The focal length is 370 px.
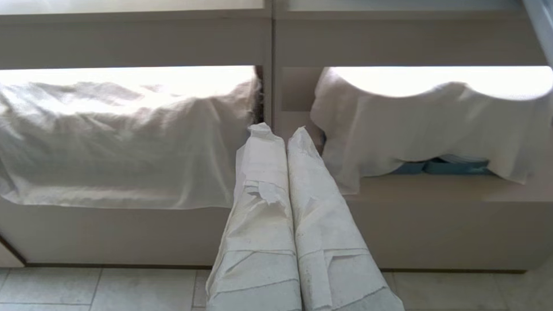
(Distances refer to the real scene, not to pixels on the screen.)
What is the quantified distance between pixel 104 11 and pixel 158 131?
0.359 meters

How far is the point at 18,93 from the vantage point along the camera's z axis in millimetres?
907

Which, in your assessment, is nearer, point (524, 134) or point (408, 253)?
point (524, 134)

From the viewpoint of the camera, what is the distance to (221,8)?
0.574 metres

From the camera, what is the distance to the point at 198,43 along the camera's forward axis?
614 mm

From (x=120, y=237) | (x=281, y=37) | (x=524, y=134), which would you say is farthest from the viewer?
(x=120, y=237)

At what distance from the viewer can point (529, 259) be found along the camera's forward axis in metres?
1.186

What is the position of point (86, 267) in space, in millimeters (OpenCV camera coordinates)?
(-650, 383, 1217)

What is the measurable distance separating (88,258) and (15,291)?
0.274m

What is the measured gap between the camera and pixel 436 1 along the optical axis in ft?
1.965

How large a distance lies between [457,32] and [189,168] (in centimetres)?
63.0

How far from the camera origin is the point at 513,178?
3.247 feet

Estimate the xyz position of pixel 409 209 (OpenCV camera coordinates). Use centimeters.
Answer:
(34.2, 14.1, 98.1)

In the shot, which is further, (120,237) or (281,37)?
(120,237)

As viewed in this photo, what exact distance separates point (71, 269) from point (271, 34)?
1.084 m

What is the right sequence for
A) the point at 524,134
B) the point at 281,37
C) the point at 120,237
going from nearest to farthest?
the point at 281,37 < the point at 524,134 < the point at 120,237

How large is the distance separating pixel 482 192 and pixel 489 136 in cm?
15.9

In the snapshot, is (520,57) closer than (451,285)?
Yes

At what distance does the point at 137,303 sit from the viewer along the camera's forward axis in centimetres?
114.6

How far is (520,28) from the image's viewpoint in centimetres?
60.9

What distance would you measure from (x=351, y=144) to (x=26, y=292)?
1139 mm

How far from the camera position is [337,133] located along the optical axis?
37.63 inches

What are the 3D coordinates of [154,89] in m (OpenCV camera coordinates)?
(-0.307, -0.165, 0.921)
